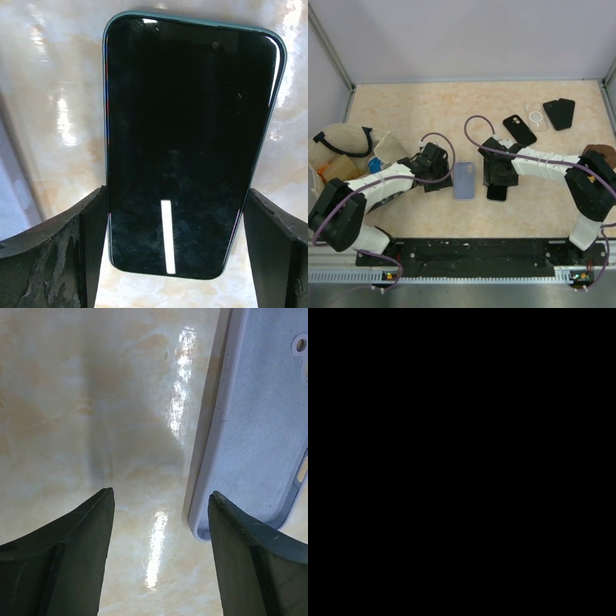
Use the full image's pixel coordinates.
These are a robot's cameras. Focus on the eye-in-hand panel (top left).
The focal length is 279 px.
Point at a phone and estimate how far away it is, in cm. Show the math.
Pixel: (189, 147)
Edge pixels: (105, 136), (257, 159)
Span in the image = sqrt((257 - 105)^2 + (159 - 136)^2) = 154 px
Real span ≈ 7.1 cm
Depth = focal length * real span / span in the image = 279 * 7.1 / 154 = 12.9 cm
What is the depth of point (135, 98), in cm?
11.8
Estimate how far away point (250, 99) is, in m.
0.12
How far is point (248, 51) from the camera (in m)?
0.11
